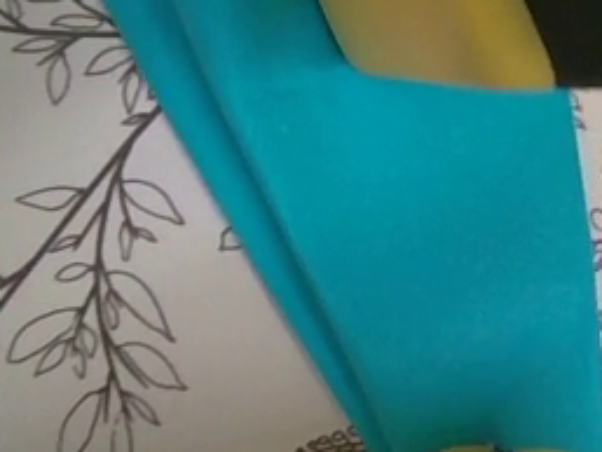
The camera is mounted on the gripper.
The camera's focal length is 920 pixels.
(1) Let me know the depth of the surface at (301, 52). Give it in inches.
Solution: Estimated at 3.7 in.
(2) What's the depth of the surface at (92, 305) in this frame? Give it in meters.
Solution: 0.097 m.
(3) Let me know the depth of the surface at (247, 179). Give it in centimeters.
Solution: It's 9.6 cm away.
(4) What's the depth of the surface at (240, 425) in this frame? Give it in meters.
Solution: Its depth is about 0.097 m.
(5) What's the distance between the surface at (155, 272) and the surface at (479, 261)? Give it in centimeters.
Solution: Roughly 3.3 cm in a straight line.
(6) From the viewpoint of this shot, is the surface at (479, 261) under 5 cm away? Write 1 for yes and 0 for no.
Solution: 0
